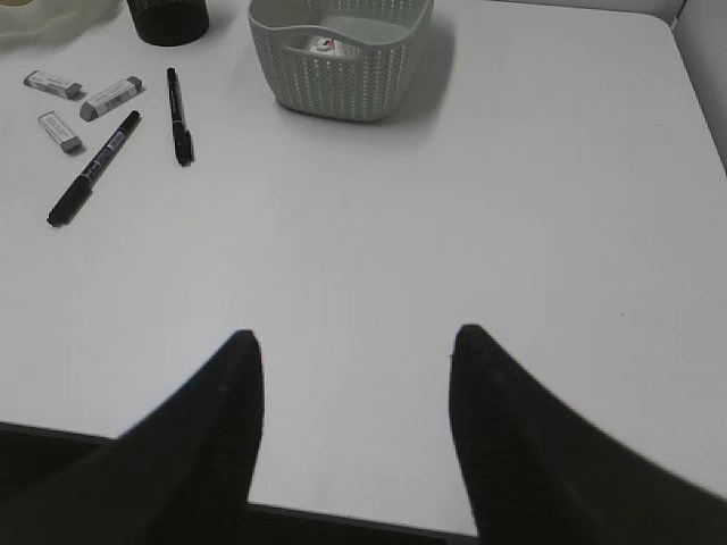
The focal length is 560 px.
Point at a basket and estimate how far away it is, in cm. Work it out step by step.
Position in the image: (339, 59)
Edge pixels: (259, 60), (418, 60)
Span in the image = 418 − 259 = 159 px
Physical span ≈ 13.9 cm
Distance = focal length × physical span ÷ span in the image = 560 × 13.9 ÷ 159 = 49.0 cm
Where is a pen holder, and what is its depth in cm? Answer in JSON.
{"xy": [163, 22], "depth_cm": 57.5}
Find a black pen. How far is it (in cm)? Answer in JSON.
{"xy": [76, 193], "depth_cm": 44.7}
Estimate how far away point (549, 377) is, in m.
0.361
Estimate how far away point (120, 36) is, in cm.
59.9
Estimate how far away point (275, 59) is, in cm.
47.8
